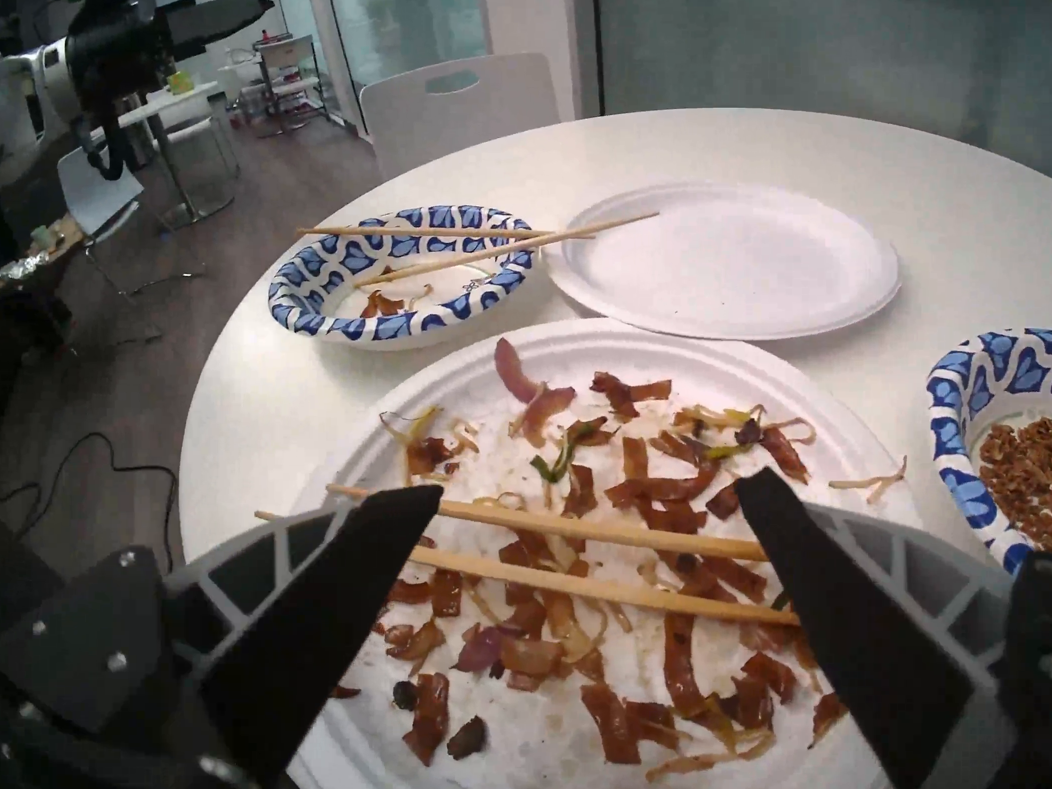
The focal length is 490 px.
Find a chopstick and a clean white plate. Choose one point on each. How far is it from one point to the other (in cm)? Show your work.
Chopstick: at (395, 276), depth ≈ 35.6 cm
Clean white plate: at (733, 262), depth ≈ 36.8 cm
Offset in the image plane ≈ 25.5 cm
Depth offset = 36.8 - 35.6 = 1.2 cm
Straight-line distance = √(offset in the image plane² + depth offset²) = √(25.5² + 1.2²) = 25.5 cm
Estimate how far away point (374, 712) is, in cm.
15.0
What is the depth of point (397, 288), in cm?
37.3
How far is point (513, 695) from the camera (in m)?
0.156
